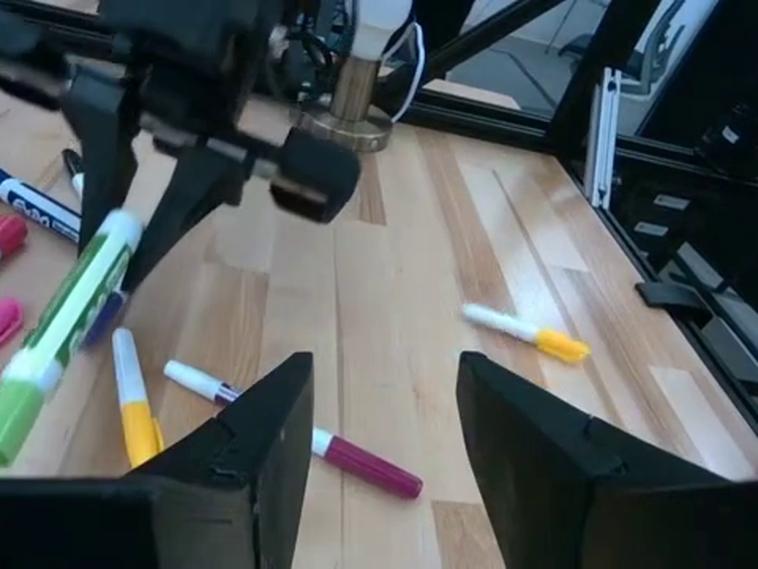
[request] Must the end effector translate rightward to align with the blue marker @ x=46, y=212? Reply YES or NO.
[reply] NO.
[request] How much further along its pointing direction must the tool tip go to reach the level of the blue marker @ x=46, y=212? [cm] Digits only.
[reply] 20.9
